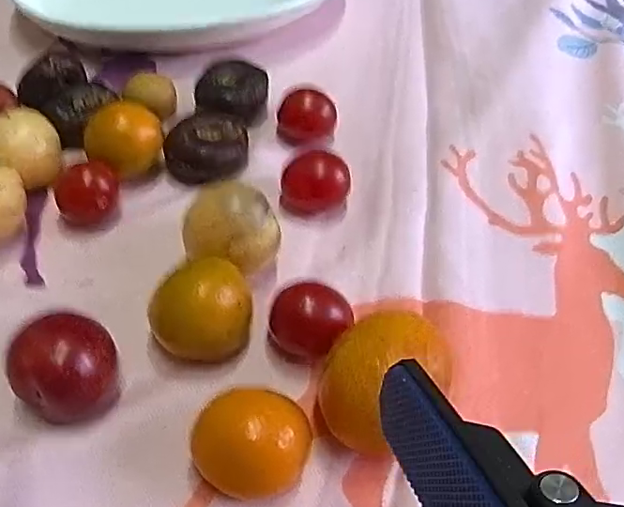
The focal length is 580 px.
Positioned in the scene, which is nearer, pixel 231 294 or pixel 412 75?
pixel 231 294

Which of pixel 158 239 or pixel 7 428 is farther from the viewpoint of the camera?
pixel 158 239

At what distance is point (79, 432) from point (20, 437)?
22mm

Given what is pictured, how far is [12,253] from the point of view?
9.27 inches

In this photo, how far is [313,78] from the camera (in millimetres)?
339

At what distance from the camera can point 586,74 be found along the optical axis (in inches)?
14.04

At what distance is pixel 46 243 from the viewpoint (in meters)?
0.241

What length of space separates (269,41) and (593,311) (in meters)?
0.257

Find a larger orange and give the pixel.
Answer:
(372,376)

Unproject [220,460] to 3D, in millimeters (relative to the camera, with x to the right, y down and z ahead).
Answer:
(-25, 62, 164)

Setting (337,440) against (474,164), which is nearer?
(337,440)

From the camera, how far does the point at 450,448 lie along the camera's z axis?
0.307 feet

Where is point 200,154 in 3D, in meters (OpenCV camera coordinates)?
(-0.051, -0.046, 0.262)

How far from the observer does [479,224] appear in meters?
0.264

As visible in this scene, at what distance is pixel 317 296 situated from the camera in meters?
0.205

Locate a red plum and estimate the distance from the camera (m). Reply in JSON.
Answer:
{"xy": [62, 365], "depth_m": 0.168}

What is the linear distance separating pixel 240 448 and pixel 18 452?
8.1cm

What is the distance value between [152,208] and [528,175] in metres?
0.192

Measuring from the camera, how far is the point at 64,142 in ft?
0.894
